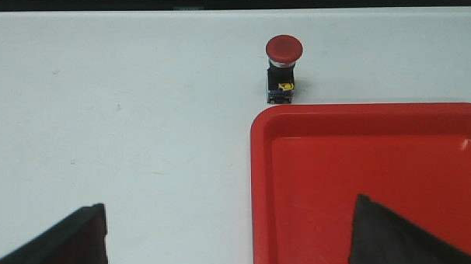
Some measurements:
- Where is the red button at (x=284, y=48) left-right relative to the gripper fingers, and how far? A rough figure will do.
- Right: 6 centimetres.
- Does the end effector need a leftward or rightward shift to align with the red tray at (x=406, y=155)?
- Right.
- distance from camera to the red tray at (x=406, y=155)? A rough figure will do.
- Approximately 41 centimetres.
- how far is the red button at (x=284, y=48) in front of gripper along the direction its pointing
A rough figure will do.
- Approximately 30 centimetres.
